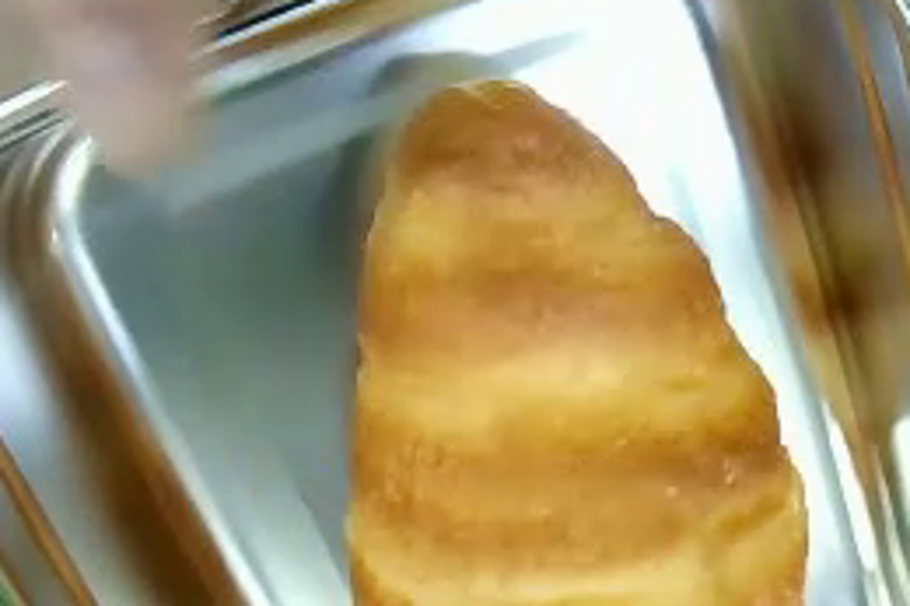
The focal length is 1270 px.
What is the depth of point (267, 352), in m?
0.189
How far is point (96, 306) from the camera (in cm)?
18.1
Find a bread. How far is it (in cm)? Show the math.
Position in the image: (568, 485)
Opposite edges: (350, 491), (808, 517)
Span in the image = sqrt((808 - 350)^2 + (517 - 491)^2) = 459 px
Real span: about 5.8 cm
Distance from the camera = focal length * real span / span in the image = 1270 * 5.8 / 459 = 16.0 cm
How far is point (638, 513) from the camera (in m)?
0.146
